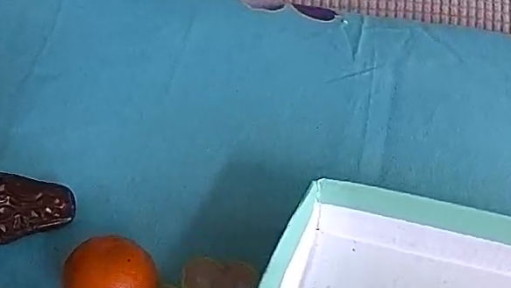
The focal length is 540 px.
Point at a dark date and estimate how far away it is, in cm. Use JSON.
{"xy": [2, 207], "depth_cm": 21.5}
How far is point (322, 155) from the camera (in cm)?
24.2
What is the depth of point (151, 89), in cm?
27.9
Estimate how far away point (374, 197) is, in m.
0.190
